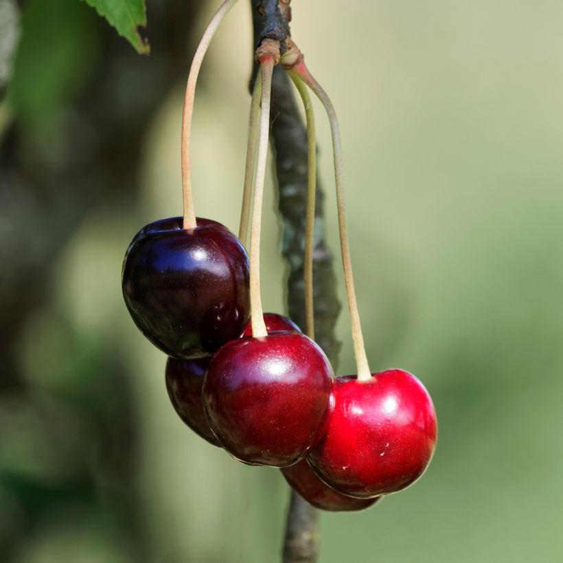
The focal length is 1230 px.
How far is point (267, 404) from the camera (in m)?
0.186
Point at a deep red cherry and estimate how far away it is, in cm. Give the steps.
Position in the image: (186, 285)
Opposite edges: (163, 220), (211, 353)
Apparent size = √((211 − 163)² + (353 − 220)²) = 141 px
Actual size ≈ 2.2 cm
Distance = focal length × actual size / apparent size = 1230 × 2.2 / 141 = 19.2 cm
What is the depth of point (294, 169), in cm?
25.2
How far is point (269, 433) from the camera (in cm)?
18.7
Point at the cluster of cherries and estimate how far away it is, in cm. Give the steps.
Position in the image: (270, 377)
Opposite edges: (128, 253), (402, 487)
Apparent size = √((402 − 128)² + (487 − 253)²) = 360 px
Actual size ≈ 5.6 cm
Distance = focal length × actual size / apparent size = 1230 × 5.6 / 360 = 19.1 cm
